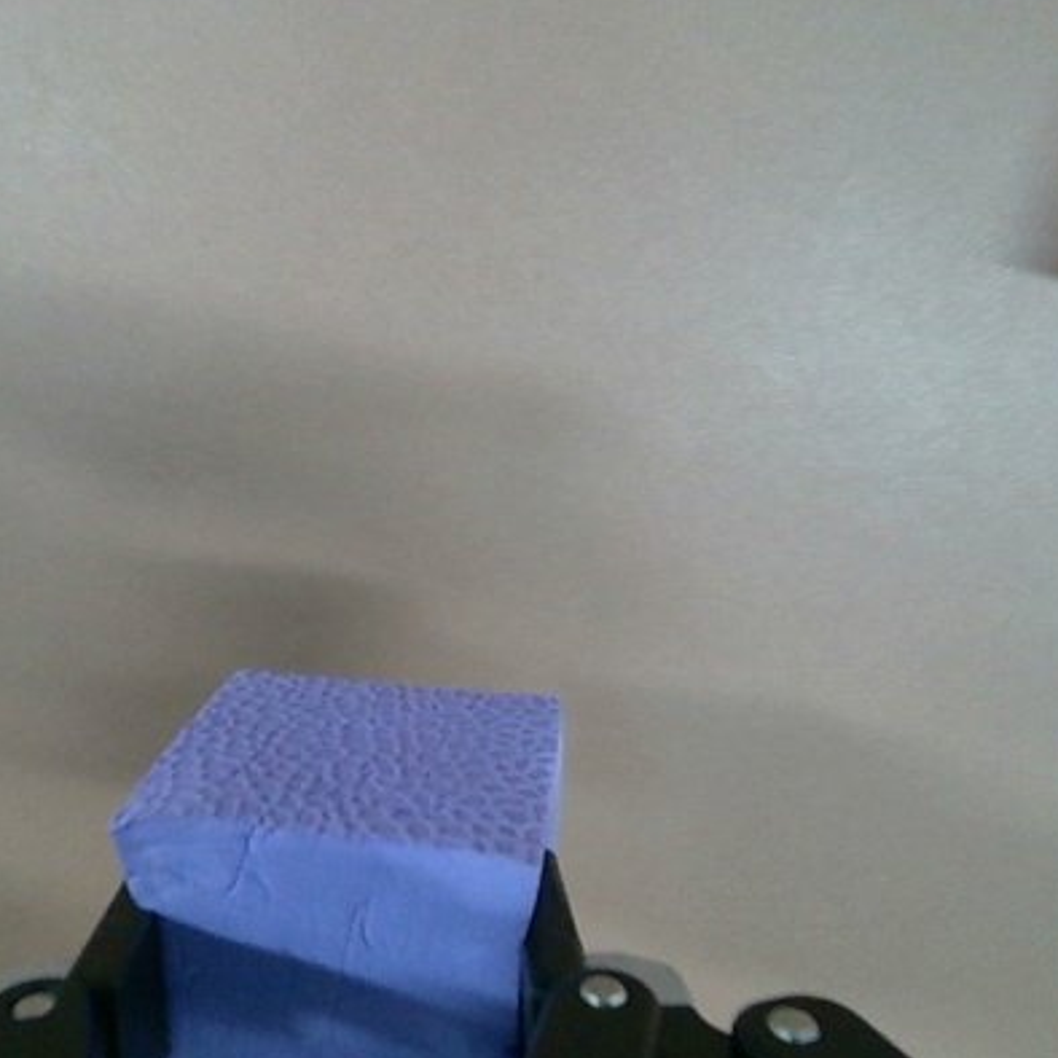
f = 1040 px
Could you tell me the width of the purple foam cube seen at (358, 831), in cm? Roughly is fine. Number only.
5
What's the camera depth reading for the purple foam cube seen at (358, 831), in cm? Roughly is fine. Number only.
13
